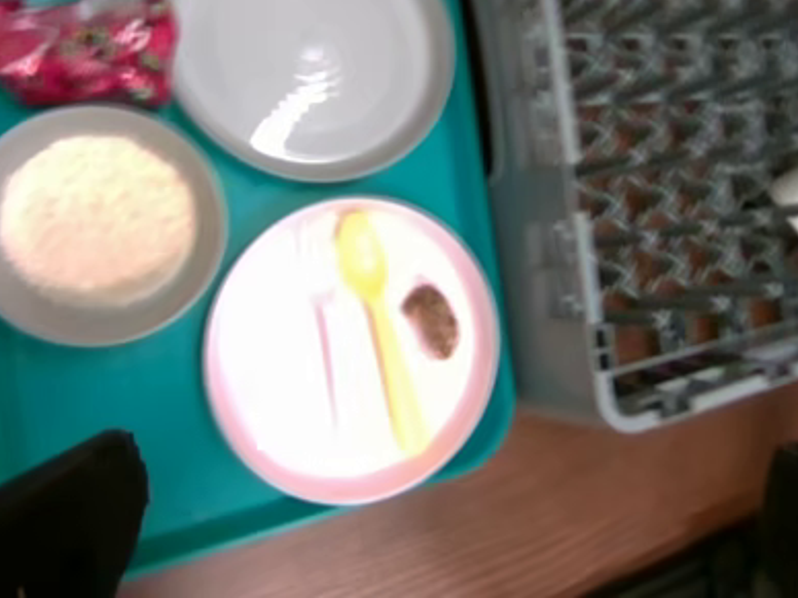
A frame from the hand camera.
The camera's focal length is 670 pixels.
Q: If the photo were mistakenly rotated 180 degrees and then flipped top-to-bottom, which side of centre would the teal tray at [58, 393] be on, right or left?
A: right
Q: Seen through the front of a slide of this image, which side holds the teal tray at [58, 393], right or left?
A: left
